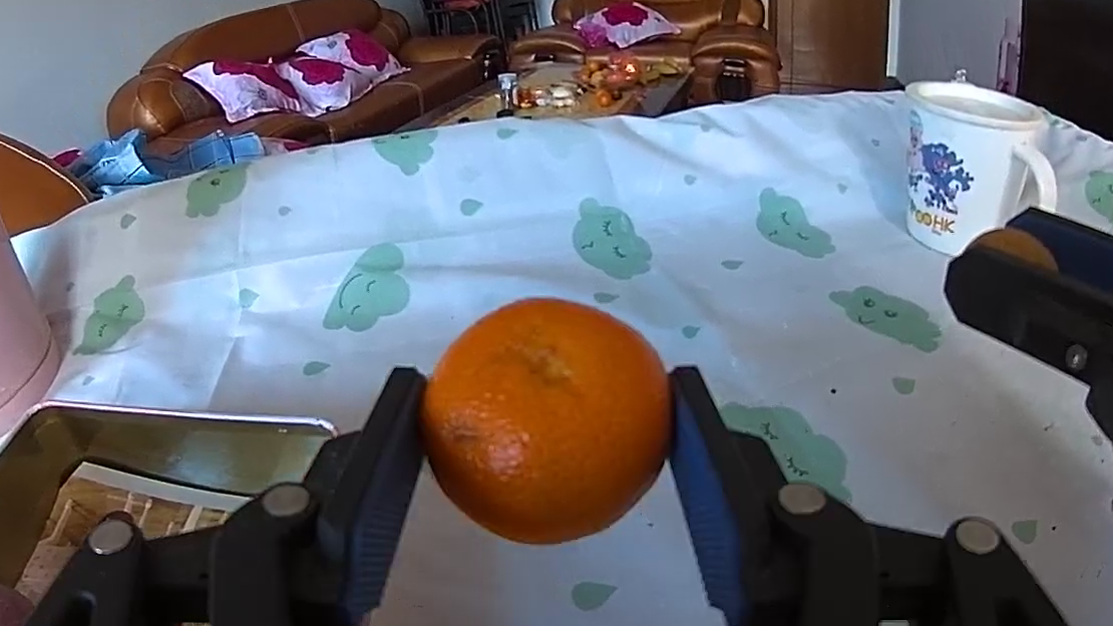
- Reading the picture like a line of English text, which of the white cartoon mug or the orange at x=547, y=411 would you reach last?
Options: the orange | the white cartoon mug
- the white cartoon mug
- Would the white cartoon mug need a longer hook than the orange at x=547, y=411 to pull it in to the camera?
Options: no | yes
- yes
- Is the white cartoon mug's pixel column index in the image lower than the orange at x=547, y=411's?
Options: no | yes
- no
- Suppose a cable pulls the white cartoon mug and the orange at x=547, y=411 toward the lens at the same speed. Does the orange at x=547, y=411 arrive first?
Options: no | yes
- yes
